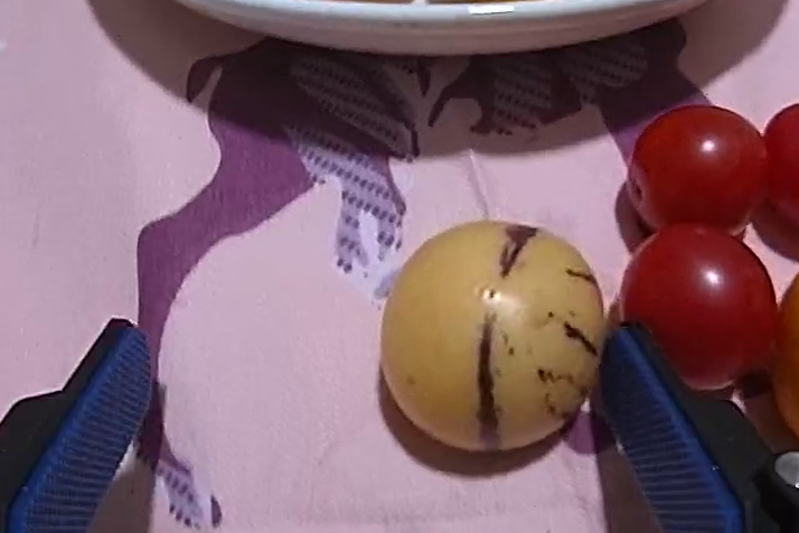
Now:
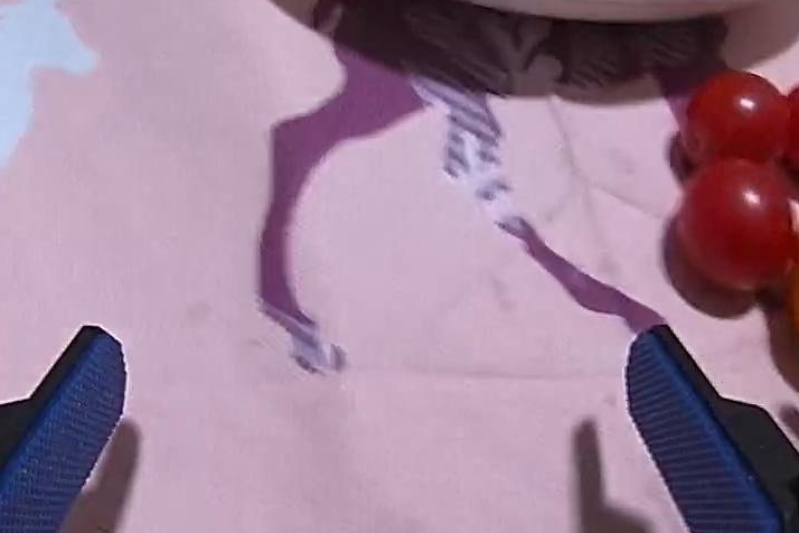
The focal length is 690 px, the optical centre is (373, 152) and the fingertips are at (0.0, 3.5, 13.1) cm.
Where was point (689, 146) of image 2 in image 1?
[639, 201]
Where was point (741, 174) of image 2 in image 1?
[701, 245]
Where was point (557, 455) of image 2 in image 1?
out of view
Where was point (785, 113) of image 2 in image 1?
[759, 154]
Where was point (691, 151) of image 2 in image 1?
[641, 208]
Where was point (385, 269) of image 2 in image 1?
[267, 397]
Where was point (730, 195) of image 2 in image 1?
[688, 273]
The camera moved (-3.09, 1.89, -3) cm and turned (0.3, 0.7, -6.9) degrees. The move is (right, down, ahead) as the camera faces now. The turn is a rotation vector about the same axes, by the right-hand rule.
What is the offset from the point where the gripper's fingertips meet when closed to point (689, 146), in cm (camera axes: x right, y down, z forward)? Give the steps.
In image 1: (639, 201)
Lens distortion: significant, but it mostly cancels in the depth
Corrected for the turn = (639, 201) rotated by (-0.3, -0.7, 6.9) degrees = (622, 235)
Disparity in y = 235 - 146 = 89 px
Pixels from centre = 235 - 152 = 83 px
Depth = (focal length × move down - pixels from centre × move ahead) / disparity = (690 × 1.89 - 83 × (-3)) / 89 = (1304.1 - (-249)) / 89 = 1553.1 / 89 = 17.5 cm
Right of the camera ≈ 8.6 cm
Down from the camera ≈ -0.2 cm
From the fingertips = (right, down, depth) - fingertips = (8.6, -0.2, 17.5) - (0.0, 3.5, 13.1) = (8.6, -3.7, 4.4) cm
Between the fingers? no
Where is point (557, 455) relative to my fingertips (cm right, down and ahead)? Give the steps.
In image 1: out of view, so can't triangulate
Depth ≈ 13.0 cm
Right of the camera ≈ 3.8 cm
Down from the camera ≈ 6.3 cm
From the fingertips = (right, down, depth) - fingertips = (3.8, 6.3, 13.0) - (0.0, 3.5, 13.1) = (3.8, 2.8, -0.1) cm
Between the fingers? no
